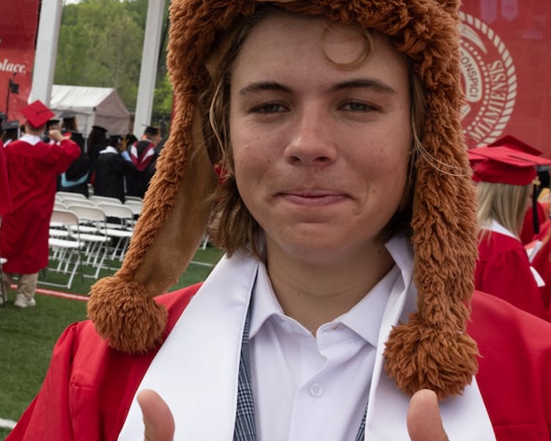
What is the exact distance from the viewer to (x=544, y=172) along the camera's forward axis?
1456cm

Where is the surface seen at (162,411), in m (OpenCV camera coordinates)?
(-0.13, 0.22, 0.97)

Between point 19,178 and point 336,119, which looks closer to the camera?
point 336,119

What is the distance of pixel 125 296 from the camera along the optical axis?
50.1 inches

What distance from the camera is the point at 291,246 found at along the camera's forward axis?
3.99 feet

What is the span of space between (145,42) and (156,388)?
1883 centimetres

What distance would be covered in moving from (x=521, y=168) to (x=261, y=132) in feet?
10.9

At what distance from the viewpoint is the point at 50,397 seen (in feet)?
4.17

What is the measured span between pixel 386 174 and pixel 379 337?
0.76ft

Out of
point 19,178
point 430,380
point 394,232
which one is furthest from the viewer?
point 19,178

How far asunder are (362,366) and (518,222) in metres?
3.24

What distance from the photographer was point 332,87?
118cm

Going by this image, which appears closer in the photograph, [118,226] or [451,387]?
[451,387]

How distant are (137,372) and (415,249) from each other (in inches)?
17.7

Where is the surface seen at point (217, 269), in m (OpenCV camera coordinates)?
(-0.09, 0.08, 1.39)

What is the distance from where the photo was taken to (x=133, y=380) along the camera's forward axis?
1.27 metres

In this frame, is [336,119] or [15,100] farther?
[15,100]

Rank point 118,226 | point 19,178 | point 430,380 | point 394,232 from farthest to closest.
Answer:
point 118,226 > point 19,178 > point 394,232 > point 430,380

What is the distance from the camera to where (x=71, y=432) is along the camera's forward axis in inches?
48.8

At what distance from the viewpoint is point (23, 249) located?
9323 millimetres

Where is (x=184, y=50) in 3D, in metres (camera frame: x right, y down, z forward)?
(-0.14, -0.26, 1.32)

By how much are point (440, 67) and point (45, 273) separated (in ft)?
36.0

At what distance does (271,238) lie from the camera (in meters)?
1.34
